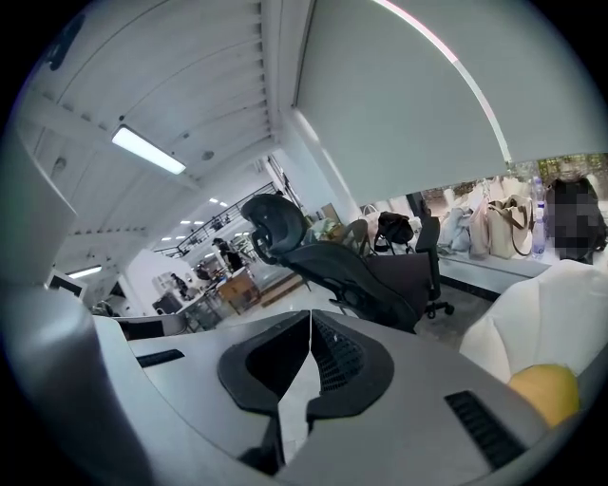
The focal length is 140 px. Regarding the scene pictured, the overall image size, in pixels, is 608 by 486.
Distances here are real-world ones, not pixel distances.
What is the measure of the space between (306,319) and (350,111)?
5.233 feet

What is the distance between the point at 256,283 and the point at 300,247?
3221 mm

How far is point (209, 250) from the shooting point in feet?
10.755

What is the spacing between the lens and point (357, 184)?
1.670 m

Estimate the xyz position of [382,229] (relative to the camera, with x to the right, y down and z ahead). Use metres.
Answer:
(0.677, -0.129, 1.292)

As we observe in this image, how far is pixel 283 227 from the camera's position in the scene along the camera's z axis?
1.242ft

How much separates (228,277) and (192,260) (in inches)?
61.59

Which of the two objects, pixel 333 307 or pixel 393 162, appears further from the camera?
pixel 333 307

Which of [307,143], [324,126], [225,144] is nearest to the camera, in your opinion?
[324,126]

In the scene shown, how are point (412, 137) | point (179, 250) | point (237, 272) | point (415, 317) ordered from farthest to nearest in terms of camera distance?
point (179, 250), point (237, 272), point (412, 137), point (415, 317)

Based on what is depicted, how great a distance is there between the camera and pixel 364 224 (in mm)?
1444

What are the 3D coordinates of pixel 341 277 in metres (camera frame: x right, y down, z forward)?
(0.119, 0.140, 0.558)

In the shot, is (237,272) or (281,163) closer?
(237,272)

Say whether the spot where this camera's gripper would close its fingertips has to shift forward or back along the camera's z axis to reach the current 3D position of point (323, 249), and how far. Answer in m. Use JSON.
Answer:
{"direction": "forward", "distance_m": 0.192}

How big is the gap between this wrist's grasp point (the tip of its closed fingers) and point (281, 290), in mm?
2605

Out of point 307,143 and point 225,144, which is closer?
point 307,143

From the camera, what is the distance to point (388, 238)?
1275 mm

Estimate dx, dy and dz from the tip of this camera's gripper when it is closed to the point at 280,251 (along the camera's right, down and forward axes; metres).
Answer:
(-0.081, -0.029, 0.295)

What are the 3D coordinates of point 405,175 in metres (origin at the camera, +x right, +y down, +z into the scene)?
(0.755, -0.547, 0.979)

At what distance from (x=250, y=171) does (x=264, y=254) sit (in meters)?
4.176

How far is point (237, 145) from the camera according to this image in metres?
2.258

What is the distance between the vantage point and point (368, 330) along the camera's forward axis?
0.075m

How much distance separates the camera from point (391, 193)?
48.69 inches

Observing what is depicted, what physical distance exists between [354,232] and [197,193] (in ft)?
10.214

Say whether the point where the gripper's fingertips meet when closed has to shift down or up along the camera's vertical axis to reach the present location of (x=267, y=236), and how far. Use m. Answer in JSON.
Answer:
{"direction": "up", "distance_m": 0.072}

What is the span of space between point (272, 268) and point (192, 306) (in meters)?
2.205

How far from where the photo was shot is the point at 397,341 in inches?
2.43
